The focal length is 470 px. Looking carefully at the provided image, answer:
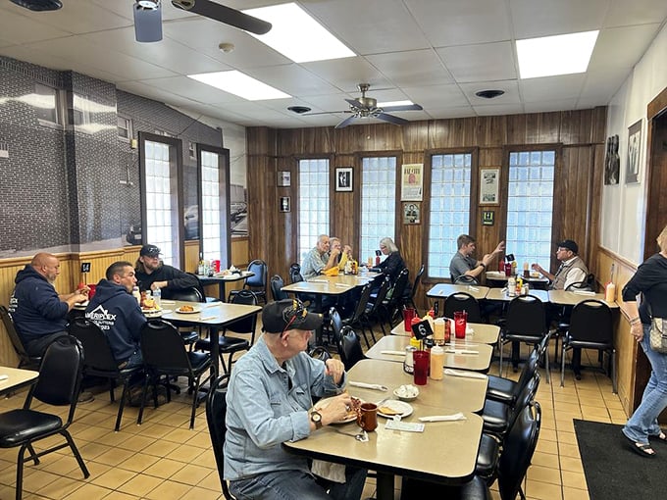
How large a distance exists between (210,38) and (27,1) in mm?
1322

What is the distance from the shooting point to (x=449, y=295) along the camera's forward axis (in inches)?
194

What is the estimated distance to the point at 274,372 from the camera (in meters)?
1.92

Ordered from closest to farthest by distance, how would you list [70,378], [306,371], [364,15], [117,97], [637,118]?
1. [306,371]
2. [70,378]
3. [364,15]
4. [637,118]
5. [117,97]

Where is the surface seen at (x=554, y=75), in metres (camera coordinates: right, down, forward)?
(2.24, -1.77, 4.79)

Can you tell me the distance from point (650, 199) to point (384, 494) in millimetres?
3147

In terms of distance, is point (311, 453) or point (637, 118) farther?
point (637, 118)

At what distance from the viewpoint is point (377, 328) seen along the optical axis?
6.66 metres

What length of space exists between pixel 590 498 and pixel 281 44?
385 centimetres

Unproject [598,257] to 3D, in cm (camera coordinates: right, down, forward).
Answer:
(354, 10, 632)

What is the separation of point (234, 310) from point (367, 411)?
2661 mm

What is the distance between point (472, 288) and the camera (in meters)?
5.39

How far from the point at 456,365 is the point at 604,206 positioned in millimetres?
4656

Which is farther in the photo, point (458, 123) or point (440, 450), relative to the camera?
point (458, 123)

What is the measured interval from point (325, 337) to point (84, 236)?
3.10 metres

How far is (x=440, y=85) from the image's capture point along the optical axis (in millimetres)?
5211

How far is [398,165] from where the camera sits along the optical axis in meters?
7.56

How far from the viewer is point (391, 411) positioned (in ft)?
6.57

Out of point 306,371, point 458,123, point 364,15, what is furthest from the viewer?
point 458,123

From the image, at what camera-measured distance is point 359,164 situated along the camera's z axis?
7.81 m

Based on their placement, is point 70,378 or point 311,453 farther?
point 70,378

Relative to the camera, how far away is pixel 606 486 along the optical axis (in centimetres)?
283

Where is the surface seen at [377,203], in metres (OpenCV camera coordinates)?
(0.72, -0.77, 7.80)
